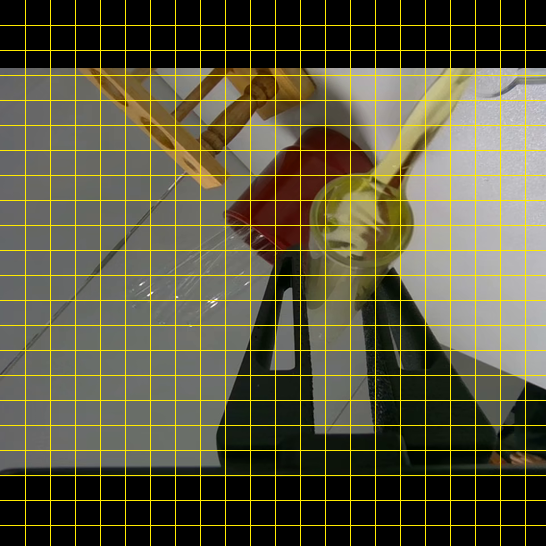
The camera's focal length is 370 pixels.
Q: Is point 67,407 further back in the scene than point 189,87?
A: yes
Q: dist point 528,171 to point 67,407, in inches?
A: ~18 inches
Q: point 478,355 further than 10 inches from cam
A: yes
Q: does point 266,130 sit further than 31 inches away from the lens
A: no
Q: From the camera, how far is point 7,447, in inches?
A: It's about 16 inches away.
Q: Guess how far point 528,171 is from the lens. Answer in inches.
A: The camera is 6 inches from point 528,171.
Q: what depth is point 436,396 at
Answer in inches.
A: Roughly 3 inches from the viewpoint.
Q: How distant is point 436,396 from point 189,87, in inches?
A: It comes to 15 inches.
